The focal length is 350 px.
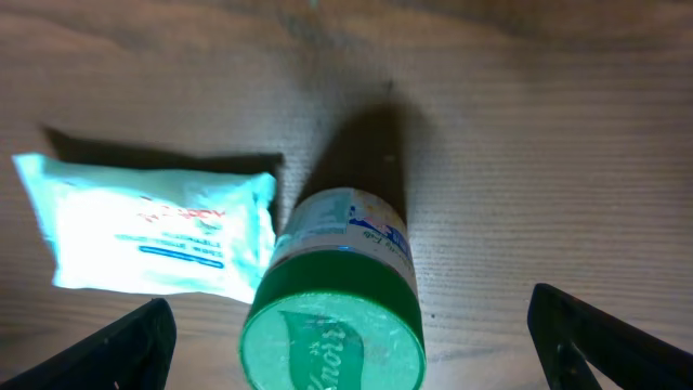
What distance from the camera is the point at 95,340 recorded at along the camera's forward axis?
68mm

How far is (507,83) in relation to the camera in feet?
0.525

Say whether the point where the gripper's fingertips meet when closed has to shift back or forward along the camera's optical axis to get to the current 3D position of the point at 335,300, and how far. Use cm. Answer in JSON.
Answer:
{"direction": "forward", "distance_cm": 2.0}

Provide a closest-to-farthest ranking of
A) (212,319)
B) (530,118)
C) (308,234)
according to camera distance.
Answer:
(308,234), (530,118), (212,319)

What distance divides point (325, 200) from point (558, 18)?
0.128 metres

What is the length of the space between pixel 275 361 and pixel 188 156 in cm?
11.7

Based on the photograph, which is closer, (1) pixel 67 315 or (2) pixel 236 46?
(2) pixel 236 46

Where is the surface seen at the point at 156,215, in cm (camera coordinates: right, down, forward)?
(-9.5, 1.1, 17.8)

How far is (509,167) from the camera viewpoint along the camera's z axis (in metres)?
0.176

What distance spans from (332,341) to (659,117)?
0.581 feet

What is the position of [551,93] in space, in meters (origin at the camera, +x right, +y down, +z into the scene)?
(0.096, -0.046, 0.160)

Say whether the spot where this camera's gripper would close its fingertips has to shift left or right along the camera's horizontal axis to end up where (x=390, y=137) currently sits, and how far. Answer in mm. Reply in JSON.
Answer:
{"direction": "right", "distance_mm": 24}

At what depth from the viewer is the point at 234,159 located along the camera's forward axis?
0.611 ft

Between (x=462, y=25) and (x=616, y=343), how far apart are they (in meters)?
0.133

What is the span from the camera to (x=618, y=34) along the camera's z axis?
0.148 meters

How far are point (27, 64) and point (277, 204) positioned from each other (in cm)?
14.2

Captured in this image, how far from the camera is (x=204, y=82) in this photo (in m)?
0.171

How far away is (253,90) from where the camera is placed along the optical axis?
0.170 metres

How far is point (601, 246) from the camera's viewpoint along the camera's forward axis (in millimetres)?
190

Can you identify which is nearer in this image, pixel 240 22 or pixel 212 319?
pixel 240 22

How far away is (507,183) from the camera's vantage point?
17.9 centimetres

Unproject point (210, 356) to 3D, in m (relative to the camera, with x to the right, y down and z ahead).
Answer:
(-0.095, 0.117, 0.249)

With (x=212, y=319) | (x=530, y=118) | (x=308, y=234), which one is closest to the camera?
(x=308, y=234)

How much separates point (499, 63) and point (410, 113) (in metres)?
0.044

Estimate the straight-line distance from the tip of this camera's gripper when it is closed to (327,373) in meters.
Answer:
0.042

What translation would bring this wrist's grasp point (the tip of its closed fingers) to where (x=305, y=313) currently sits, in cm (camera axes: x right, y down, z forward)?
(-1.2, 0.5, 2.2)

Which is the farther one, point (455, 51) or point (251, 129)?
point (251, 129)
